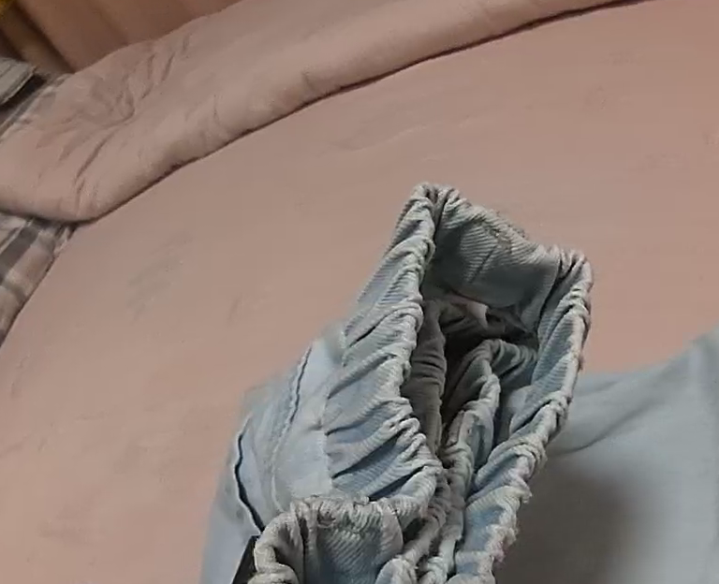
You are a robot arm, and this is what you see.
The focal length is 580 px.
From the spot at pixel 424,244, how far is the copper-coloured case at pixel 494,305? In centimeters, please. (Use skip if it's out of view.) skip
What is the distance between the camera and the bunched waistband at pixel 462,419? In centimeters, please. (Use skip if it's out of view.) Roughly 11.9 cm.
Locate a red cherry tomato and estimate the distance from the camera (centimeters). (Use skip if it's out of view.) skip
